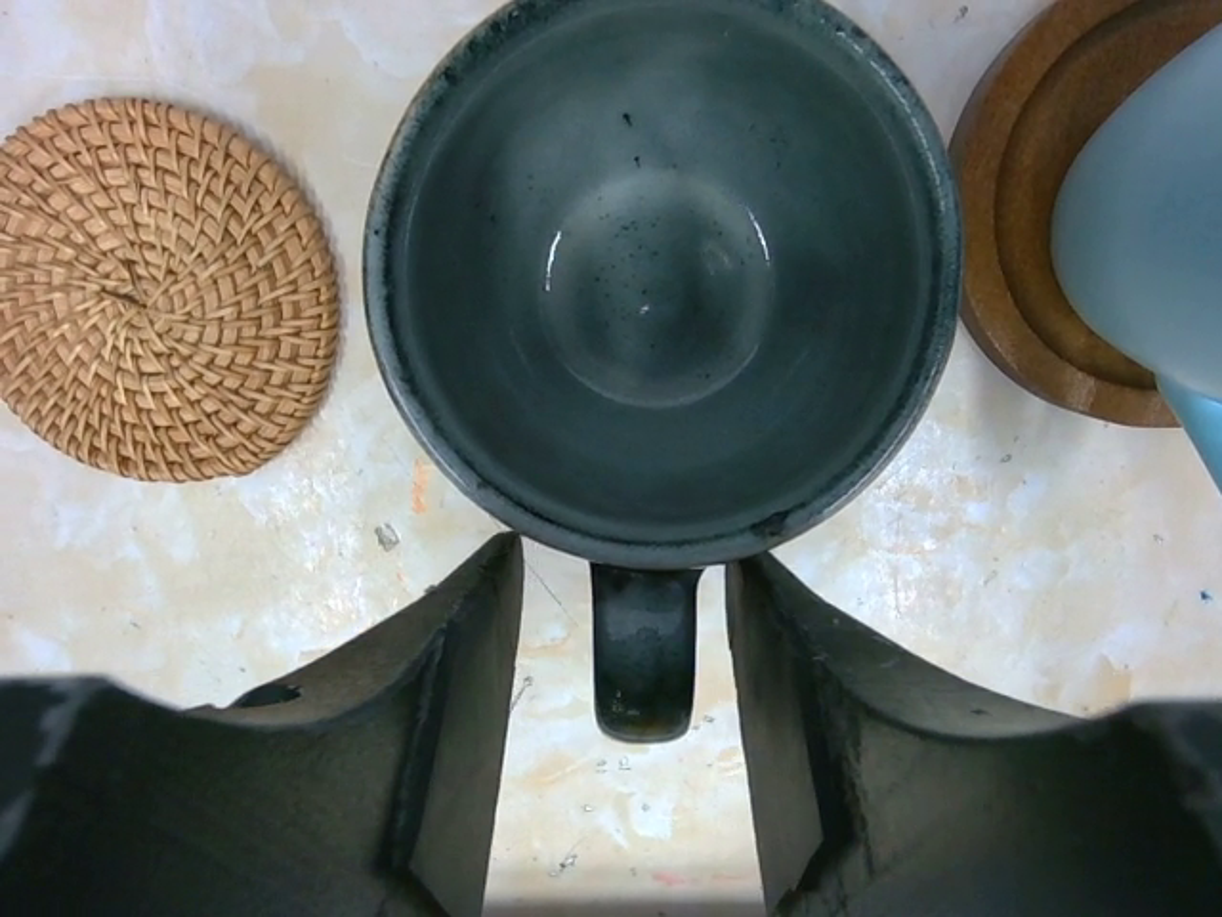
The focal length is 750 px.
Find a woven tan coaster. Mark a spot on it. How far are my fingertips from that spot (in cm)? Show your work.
Where the fingertips would meet: pixel (625, 556), depth ≈ 14.9 cm
Woven tan coaster: pixel (172, 306), depth ≈ 19.1 cm
Forward = object depth - fingertip depth = 19.1 - 14.9 = 4.2 cm
Right of the fingertips ≈ -11.7 cm
Down from the fingertips ≈ -5.9 cm
Straight-line distance = sqrt(forward^2 + right^2 + down^2) = sqrt(4.2^2 + (-11.7)^2 + (-5.9)^2) = 13.8 cm
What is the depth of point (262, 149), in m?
0.19
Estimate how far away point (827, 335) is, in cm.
11.0
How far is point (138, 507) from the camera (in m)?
0.21
